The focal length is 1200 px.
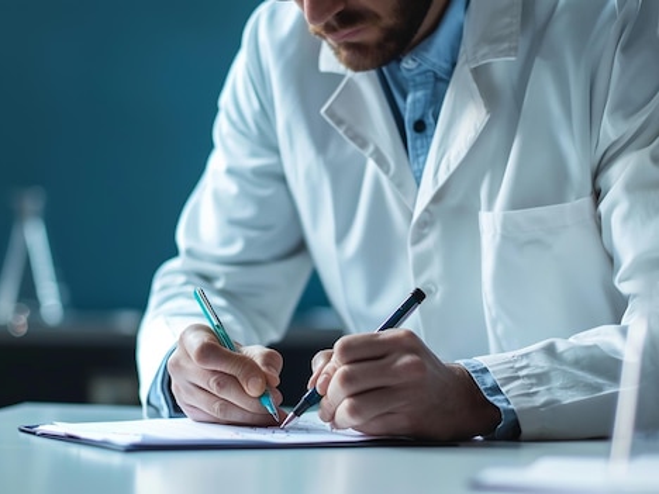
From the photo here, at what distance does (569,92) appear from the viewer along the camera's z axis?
1542 millimetres

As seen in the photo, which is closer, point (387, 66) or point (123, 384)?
point (387, 66)

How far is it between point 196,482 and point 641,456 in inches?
13.7

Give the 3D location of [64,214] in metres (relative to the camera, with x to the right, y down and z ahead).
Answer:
(-0.76, -0.09, 3.44)

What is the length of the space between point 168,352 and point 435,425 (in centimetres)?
47

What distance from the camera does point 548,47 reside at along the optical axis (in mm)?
1568

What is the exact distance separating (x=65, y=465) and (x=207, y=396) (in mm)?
323

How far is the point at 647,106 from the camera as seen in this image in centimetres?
144

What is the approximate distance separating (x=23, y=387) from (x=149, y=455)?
2.26 metres

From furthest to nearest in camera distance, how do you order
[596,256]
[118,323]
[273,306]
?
[118,323], [273,306], [596,256]

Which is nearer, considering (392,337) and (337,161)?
(392,337)

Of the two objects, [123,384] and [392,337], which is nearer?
[392,337]

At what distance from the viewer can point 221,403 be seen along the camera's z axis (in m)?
1.31

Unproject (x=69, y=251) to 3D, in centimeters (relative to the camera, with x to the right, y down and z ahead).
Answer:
(-74, 1, 344)

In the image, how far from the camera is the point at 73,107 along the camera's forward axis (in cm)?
344

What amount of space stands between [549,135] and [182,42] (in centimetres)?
207

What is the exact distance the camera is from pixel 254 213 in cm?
185

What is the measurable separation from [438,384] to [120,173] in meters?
2.39

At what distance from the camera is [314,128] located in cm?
179

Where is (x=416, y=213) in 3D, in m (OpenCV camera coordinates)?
(0.12, -0.05, 1.61)

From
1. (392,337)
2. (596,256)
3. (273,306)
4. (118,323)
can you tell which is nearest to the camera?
(392,337)

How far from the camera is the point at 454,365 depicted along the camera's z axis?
3.99ft

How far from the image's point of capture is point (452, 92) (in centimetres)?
162
